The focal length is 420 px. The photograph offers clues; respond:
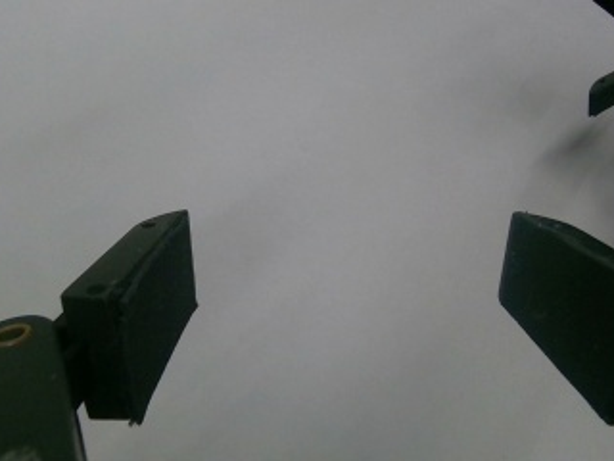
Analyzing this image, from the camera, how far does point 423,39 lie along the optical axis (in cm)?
32.0

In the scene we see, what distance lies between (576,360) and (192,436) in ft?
0.461

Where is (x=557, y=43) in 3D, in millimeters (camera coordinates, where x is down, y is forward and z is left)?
(-168, 372, -225)

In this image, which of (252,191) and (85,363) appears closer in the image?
(85,363)

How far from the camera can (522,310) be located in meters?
0.096

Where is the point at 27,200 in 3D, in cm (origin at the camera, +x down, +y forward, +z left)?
(-1.3, 18.6, 12.6)

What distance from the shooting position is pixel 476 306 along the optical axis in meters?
0.229

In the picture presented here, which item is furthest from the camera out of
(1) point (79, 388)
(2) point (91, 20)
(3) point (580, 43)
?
(3) point (580, 43)

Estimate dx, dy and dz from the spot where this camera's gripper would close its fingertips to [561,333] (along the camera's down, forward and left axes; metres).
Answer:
(0.019, -0.027, -0.043)

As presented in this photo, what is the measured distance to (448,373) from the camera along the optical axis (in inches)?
8.15

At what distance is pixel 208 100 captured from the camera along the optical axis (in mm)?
237

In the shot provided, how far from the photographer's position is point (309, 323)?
0.198 m

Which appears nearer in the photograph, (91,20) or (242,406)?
(242,406)

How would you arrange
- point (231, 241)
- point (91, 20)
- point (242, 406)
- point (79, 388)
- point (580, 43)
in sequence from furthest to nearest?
point (580, 43)
point (91, 20)
point (231, 241)
point (242, 406)
point (79, 388)

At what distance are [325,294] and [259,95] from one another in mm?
127

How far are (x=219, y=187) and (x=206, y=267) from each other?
1.76 inches

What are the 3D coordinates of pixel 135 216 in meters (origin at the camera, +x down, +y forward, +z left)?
(-0.007, 0.197, 0.082)

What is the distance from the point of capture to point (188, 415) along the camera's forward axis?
0.548ft

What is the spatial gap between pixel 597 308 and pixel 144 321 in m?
0.083

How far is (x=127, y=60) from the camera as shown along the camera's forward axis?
0.234 meters

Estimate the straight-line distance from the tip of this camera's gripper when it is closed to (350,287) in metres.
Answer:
0.105

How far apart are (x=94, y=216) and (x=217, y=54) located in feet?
0.413

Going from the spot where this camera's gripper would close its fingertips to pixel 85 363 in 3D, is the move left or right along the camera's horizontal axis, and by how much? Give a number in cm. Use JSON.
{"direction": "left", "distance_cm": 4.6}

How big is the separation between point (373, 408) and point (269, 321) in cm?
6.1

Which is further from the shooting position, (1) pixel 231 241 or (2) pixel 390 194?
(2) pixel 390 194

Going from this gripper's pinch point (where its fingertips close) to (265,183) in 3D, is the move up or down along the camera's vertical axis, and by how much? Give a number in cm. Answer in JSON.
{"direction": "up", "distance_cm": 2.7}

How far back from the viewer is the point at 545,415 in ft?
0.699
